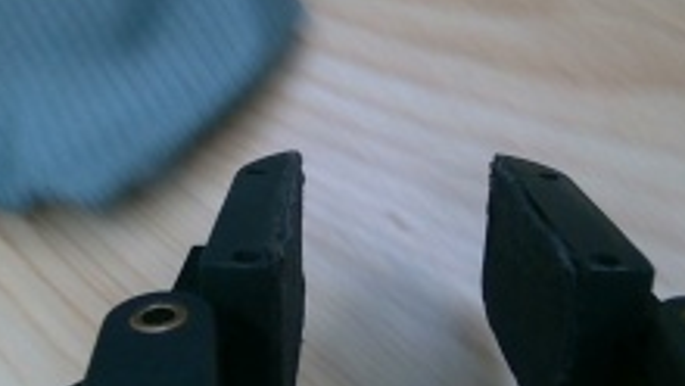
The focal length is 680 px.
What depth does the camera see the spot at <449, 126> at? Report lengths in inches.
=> 5.5in.
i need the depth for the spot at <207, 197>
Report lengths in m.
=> 0.135m.
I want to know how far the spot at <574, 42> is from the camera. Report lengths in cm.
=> 14.9cm.
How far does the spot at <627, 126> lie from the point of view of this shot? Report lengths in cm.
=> 13.7cm.
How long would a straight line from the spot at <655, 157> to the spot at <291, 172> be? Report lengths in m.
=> 0.080m.
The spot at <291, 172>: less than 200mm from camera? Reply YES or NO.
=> YES.
